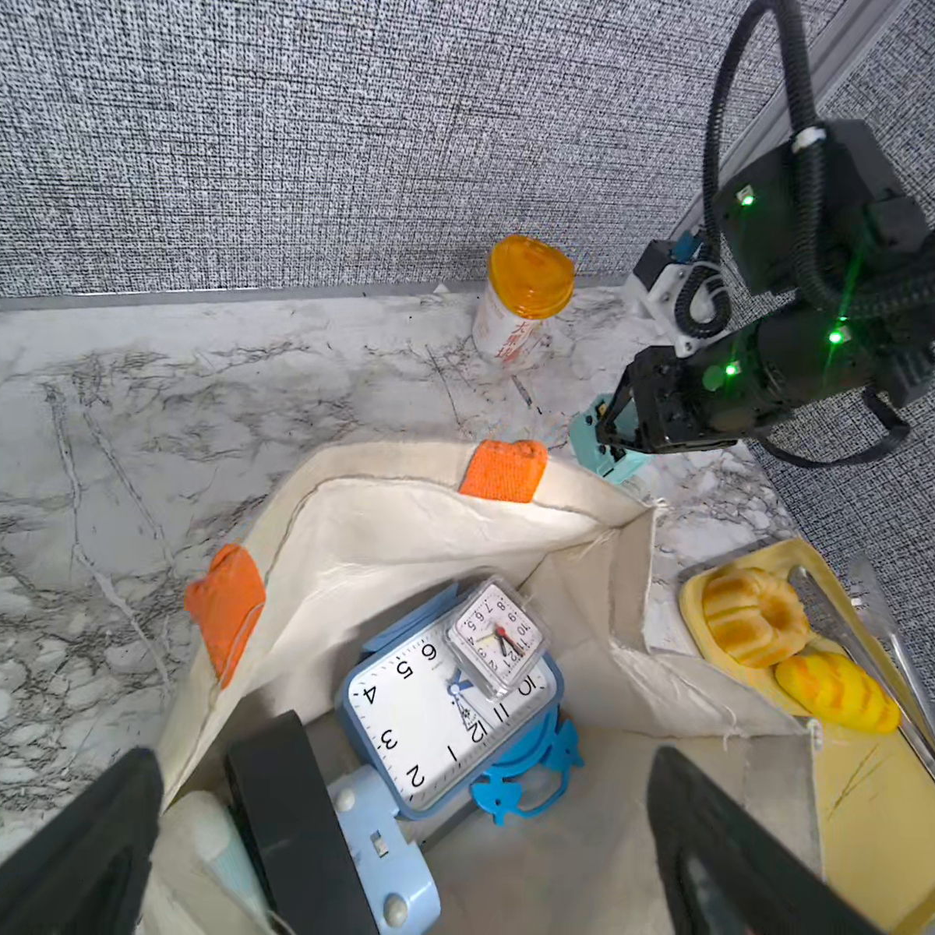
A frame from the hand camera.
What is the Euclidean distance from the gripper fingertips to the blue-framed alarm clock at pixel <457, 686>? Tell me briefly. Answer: Measured from the fingertips, the blue-framed alarm clock at pixel <457, 686> is 283 mm away.
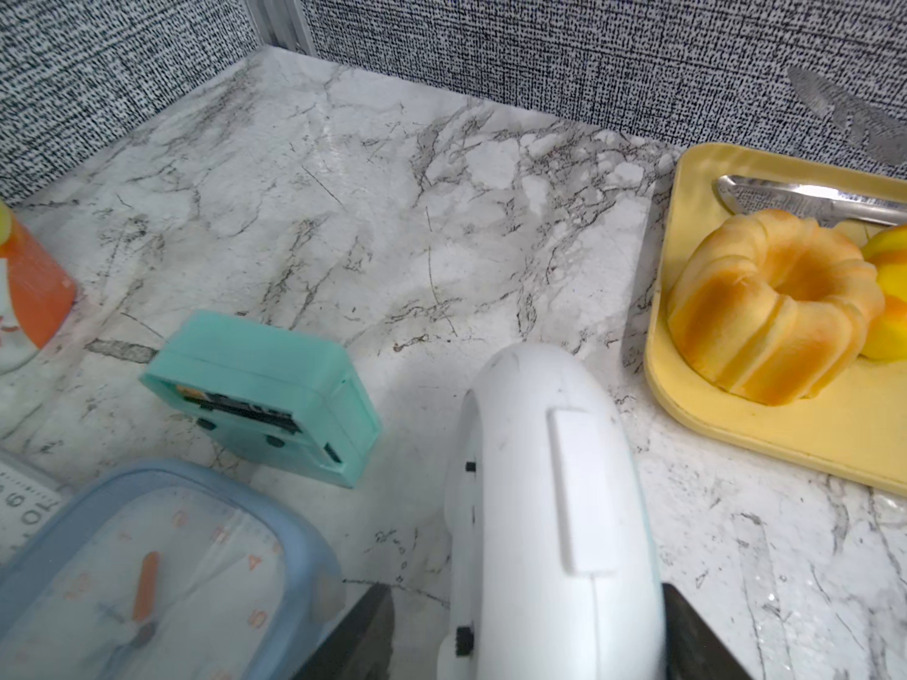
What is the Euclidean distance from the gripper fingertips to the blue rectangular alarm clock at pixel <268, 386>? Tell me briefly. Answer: Measured from the fingertips, the blue rectangular alarm clock at pixel <268, 386> is 95 mm away.
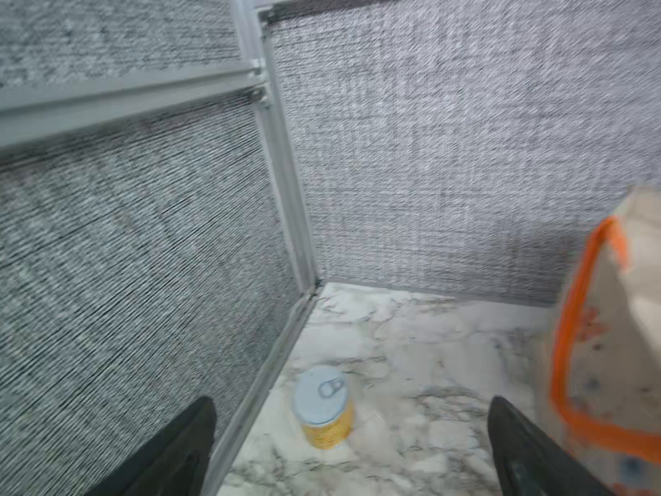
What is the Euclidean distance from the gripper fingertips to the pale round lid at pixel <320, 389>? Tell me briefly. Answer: Measured from the fingertips, the pale round lid at pixel <320, 389> is 284 mm away.
